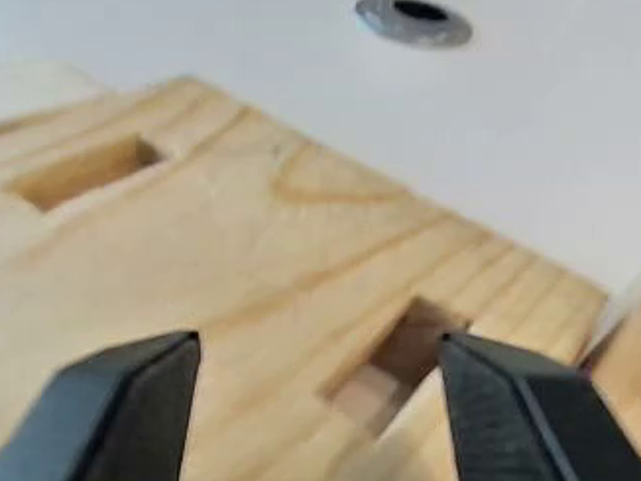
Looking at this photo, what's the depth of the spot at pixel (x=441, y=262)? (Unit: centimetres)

About 13.2 cm

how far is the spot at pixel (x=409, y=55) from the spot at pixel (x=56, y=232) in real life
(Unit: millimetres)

About 192 mm

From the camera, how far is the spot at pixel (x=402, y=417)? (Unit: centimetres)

About 10.1 cm

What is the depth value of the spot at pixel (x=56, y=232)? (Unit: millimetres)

About 119 mm

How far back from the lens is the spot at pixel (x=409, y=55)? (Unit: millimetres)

About 270 mm

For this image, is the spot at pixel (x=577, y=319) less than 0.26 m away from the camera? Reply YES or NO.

YES

